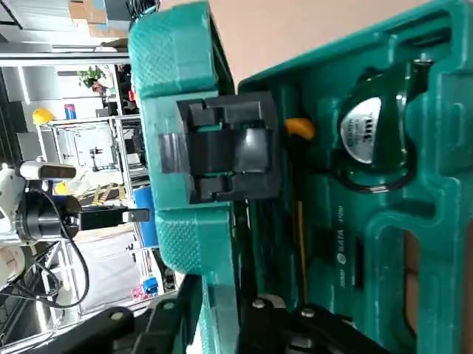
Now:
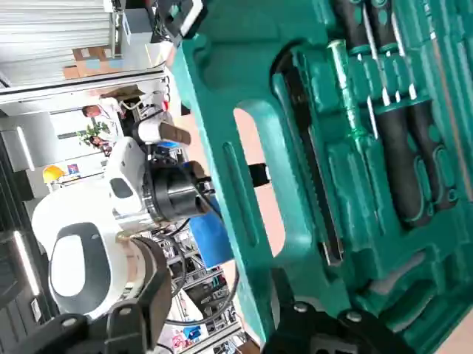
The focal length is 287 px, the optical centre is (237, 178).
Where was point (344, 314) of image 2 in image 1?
on the gripper
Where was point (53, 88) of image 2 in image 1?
[29, 59]
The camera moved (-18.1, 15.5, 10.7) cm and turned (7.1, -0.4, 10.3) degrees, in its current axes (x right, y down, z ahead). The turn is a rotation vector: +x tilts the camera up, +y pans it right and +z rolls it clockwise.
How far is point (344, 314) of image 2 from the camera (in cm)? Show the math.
Match in image 1: it moves with the camera, so can't triangulate
Depth by eye ≈ 10.0 cm
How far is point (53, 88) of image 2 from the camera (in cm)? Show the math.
Match in image 1: (29, 59)
Lens distortion: small
With the camera's turn undone = (29, 59) rotated by (-7.1, 0.4, -10.3) degrees = (25, 136)
Disparity in y = 136 − 88 = 48 px
Pixels from centre = 136 − 178 = -42 px
Depth = (focal length × move down − pixels from centre × move ahead) ÷ disparity = (287 × 15.5 − (-42) × 10.7) ÷ 48 = (4448.5 − (-449.4)) ÷ 48 = 4897.9 ÷ 48 = 102.0 cm
